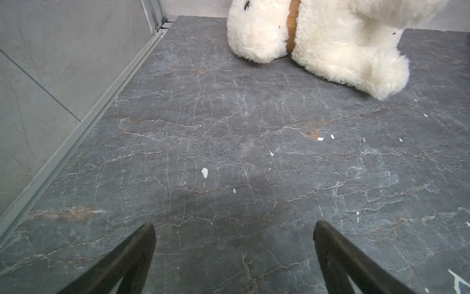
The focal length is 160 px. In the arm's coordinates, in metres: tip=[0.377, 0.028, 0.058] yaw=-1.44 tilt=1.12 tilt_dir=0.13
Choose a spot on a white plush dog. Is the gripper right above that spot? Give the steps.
White plush dog: pixel (330, 46)
Spot straight below the gripper: (235, 244)
Error right in the image ≈ 0.116 m
Error up in the image ≈ 0.184 m
Image right, in the arm's axes = (cos(yaw), sin(yaw)) = (cos(-1.44), sin(-1.44)) = (0.130, -0.991)
Image up, in the arm's axes = (-sin(yaw), cos(yaw)) = (0.991, 0.130)
Move = error right * image right + error up * image up = 0.116 * (0.130, -0.991) + 0.184 * (0.991, 0.130) = (0.197, -0.091) m
Target = tip + move = (0.377, 0.028) + (0.197, -0.091) = (0.574, -0.063) m
Length of the move = sqrt(0.197^2 + (-0.091)^2) = 0.217 m
Lined up (within 0.02 m)? 0.217 >= 0.02, so no
